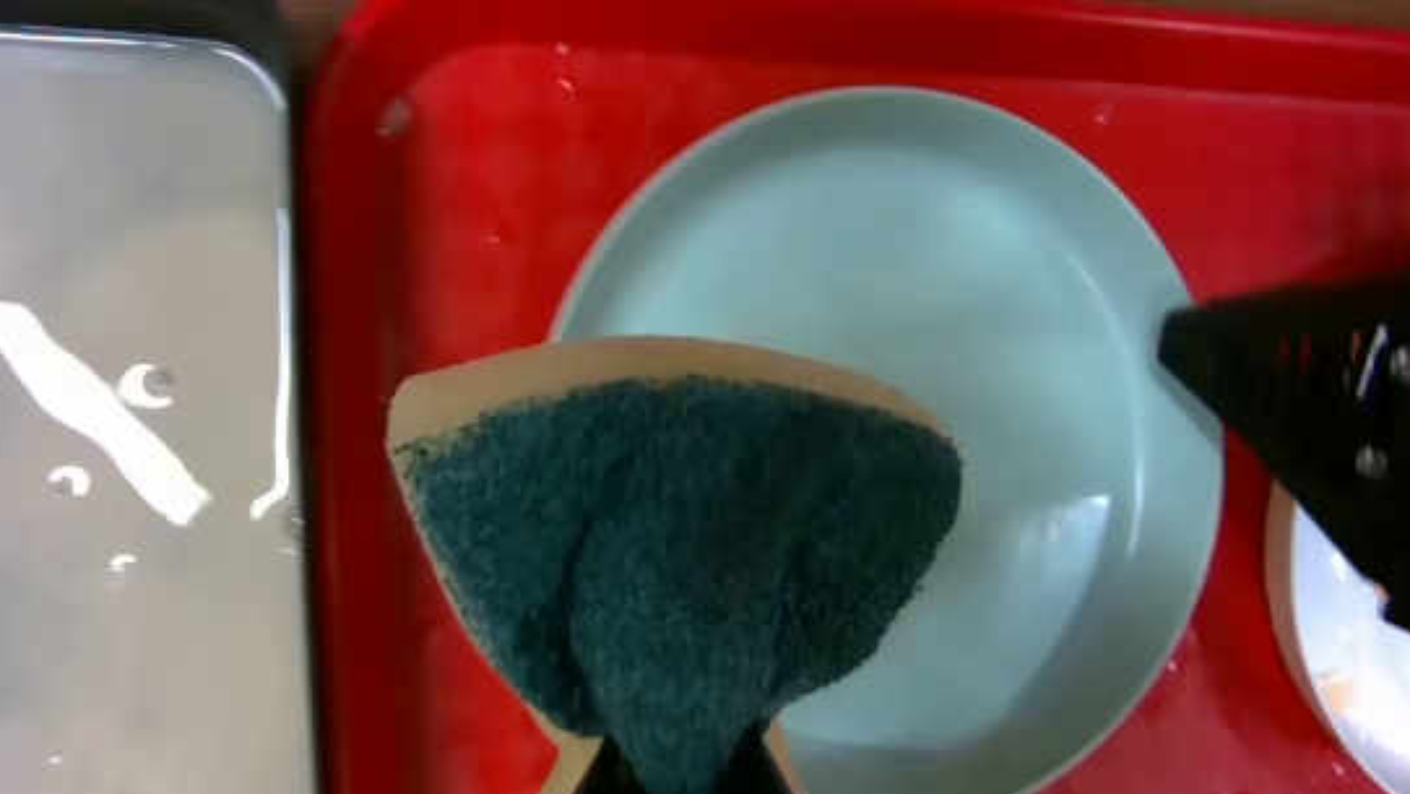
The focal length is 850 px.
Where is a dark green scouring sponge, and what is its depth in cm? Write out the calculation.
Position in the image: (682, 524)
Opposite edges: (508, 680), (791, 388)
Size in pixels = √((791 − 508)² + (680 − 388)²) = 407 px
True size ≈ 3.9 cm
Distance from the camera = focal length × true size / size in pixels = 850 × 3.9 / 407 = 8.1 cm
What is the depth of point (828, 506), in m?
0.080
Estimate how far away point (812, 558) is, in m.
0.081
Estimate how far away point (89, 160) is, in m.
0.186
